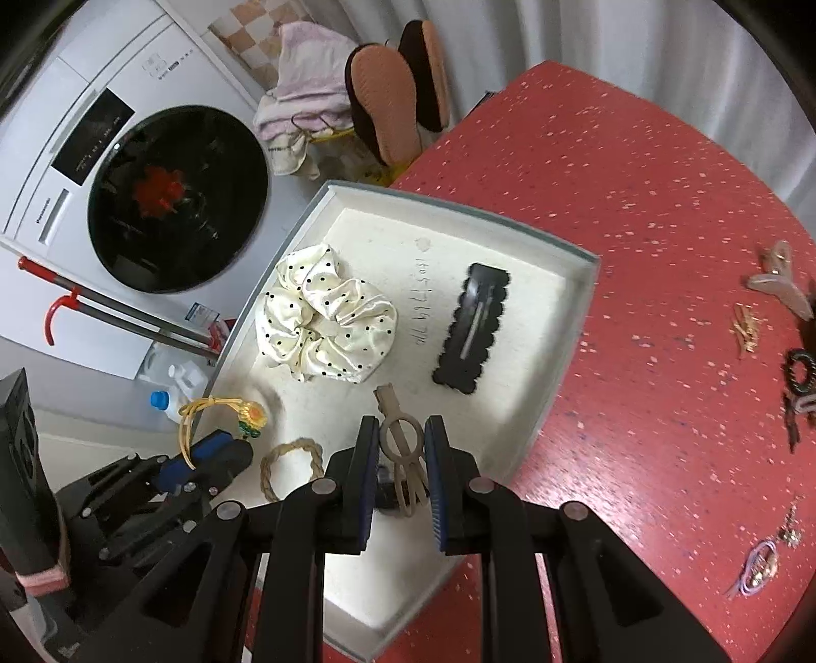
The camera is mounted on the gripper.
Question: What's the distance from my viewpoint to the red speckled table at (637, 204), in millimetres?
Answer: It's about 182 millimetres away.

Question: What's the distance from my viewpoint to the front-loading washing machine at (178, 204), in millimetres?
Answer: It's about 557 millimetres away.

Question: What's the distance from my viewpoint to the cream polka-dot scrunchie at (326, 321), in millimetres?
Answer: It's about 209 millimetres away.

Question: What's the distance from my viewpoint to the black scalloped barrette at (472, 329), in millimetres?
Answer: It's about 189 millimetres away.

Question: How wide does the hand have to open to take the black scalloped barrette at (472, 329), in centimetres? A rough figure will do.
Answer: It's about 3 centimetres across.

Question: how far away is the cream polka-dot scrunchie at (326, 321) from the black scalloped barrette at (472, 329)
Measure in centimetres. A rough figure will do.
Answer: Best guess: 10 centimetres.

